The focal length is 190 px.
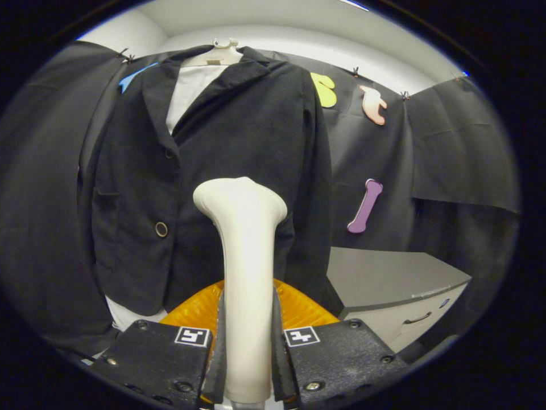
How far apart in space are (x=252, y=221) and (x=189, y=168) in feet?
0.543

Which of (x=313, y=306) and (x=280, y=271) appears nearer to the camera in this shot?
(x=313, y=306)

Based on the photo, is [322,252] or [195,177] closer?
[195,177]

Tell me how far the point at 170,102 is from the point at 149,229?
0.819 feet

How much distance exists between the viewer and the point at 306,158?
28.8cm

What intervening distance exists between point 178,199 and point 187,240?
0.067m

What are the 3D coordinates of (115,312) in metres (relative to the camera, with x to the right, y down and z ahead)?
(-0.313, 0.251, 0.208)

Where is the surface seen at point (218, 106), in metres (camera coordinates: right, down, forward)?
(-0.080, -0.180, 0.246)

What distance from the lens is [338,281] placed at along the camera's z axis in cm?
30.6

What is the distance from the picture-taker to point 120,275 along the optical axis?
0.213m

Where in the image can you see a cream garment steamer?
(244,250)

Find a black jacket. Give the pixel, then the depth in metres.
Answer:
(219, 171), 0.247 metres

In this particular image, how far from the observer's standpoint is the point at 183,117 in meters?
0.236

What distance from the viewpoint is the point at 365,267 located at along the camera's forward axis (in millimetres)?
394

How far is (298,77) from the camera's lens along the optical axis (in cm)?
28.9

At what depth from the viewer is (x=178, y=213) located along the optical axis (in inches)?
9.30

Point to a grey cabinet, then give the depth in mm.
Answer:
(394, 285), 301 mm

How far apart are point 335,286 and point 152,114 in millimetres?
449

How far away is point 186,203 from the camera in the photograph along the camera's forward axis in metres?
0.238

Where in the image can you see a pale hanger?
(215, 55)

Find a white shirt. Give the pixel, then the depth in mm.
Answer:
[186,94], 244 mm

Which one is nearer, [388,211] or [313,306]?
[313,306]
